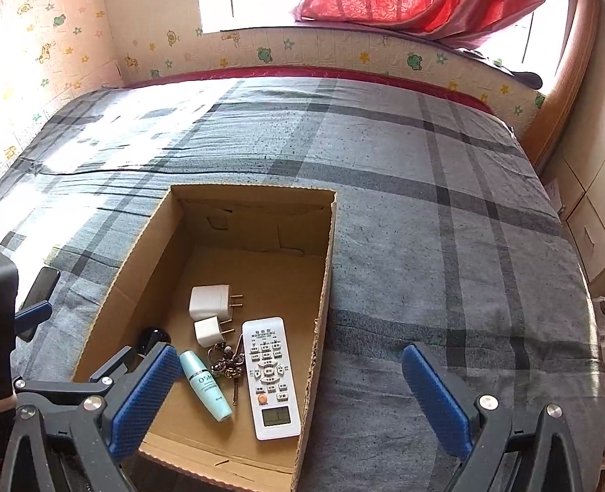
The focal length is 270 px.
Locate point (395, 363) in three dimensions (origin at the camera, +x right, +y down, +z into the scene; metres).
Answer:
(0.111, 0.135, 0.288)

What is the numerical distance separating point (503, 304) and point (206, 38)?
156.7cm

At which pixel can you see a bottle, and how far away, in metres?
(205, 385), 0.249 metres

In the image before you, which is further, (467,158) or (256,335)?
(467,158)

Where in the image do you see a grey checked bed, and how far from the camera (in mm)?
(430, 206), 456 mm

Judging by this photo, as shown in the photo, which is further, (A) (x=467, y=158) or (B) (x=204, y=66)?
(B) (x=204, y=66)

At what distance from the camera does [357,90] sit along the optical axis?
2.497ft

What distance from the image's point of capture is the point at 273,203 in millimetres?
323

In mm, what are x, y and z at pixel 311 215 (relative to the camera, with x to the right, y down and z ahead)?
(11, -36, 330)

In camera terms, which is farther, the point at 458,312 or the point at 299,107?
the point at 299,107

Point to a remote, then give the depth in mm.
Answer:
(271, 377), 259 mm

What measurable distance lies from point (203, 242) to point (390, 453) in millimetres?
377

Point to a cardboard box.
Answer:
(319,295)

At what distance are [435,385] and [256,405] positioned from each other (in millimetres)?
222

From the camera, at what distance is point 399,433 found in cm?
23.3

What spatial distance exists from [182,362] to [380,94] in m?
0.86

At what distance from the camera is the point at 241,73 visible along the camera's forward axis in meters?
1.08

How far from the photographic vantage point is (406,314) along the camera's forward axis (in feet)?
1.08

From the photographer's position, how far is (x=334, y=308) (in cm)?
33.4

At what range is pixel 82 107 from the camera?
2.749ft

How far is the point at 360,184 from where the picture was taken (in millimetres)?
489
